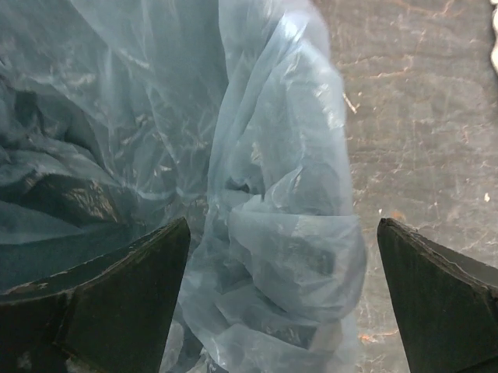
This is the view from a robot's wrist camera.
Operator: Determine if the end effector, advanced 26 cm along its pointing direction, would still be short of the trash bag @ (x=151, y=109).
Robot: no
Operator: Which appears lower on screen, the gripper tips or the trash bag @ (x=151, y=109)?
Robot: In the photo, the gripper tips appear lower than the trash bag @ (x=151, y=109).
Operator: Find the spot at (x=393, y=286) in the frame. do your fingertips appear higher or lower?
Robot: In the frame, the fingertips appear higher than the spot at (x=393, y=286).
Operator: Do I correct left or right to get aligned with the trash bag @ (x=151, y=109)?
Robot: For alignment with the trash bag @ (x=151, y=109), the direction of travel is left.
